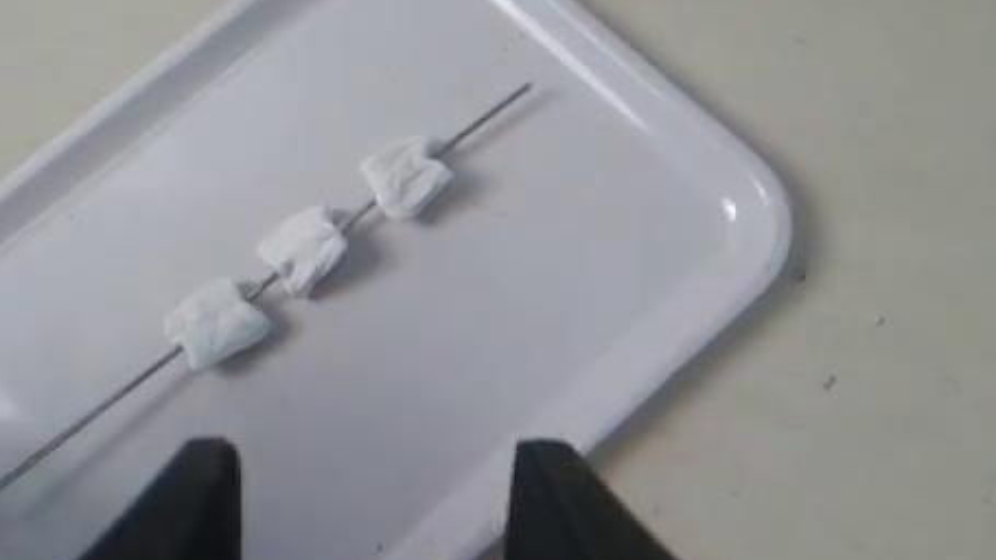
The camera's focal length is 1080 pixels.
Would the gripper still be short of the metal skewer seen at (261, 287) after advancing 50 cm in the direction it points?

No

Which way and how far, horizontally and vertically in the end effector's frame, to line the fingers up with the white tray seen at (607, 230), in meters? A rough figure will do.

0.07 right, 0.05 down

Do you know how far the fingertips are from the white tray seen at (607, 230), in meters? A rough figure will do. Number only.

0.23

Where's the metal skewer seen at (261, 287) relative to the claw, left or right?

left

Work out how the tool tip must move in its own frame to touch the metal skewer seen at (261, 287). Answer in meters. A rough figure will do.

0.04 left, 0.07 down, 0.22 forward

